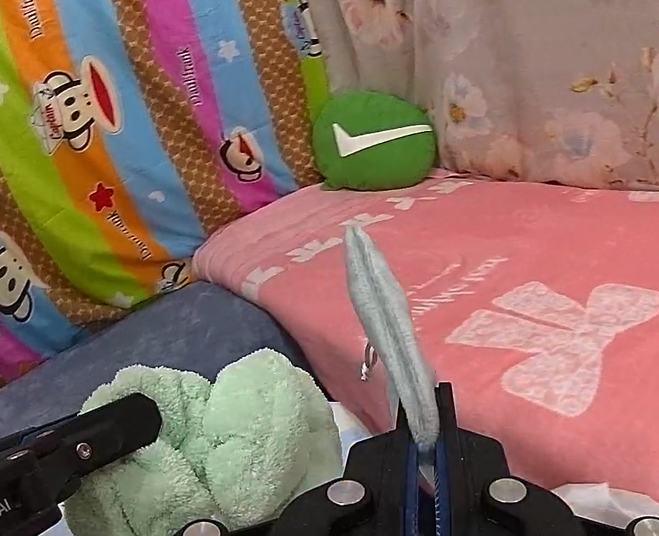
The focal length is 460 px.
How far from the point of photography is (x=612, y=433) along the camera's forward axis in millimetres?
354

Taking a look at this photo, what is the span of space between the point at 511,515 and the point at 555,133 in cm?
103.6

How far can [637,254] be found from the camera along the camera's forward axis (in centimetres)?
60.9

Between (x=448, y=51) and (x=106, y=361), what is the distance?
1.061 meters

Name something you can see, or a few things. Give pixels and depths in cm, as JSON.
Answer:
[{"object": "green round cushion", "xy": [376, 144], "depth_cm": 124.3}, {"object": "grey face mask", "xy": [387, 308], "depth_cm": 12.0}]

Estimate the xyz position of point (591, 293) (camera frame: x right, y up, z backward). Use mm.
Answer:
(356, -33, -563)

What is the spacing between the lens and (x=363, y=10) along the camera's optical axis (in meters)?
1.128

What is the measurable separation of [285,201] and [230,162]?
0.647ft

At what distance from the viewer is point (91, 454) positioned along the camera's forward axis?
0.122m

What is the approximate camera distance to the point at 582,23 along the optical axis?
726mm

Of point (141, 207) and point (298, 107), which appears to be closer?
point (141, 207)

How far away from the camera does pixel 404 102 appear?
126.9 cm

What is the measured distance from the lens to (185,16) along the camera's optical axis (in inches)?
38.56

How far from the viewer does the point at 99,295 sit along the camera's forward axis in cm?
101.8

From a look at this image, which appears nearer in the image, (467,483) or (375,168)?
(467,483)

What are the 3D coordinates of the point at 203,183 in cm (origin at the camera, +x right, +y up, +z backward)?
(-32.3, 21.0, -113.4)

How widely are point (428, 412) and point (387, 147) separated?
1.201 m

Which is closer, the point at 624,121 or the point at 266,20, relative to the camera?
the point at 624,121
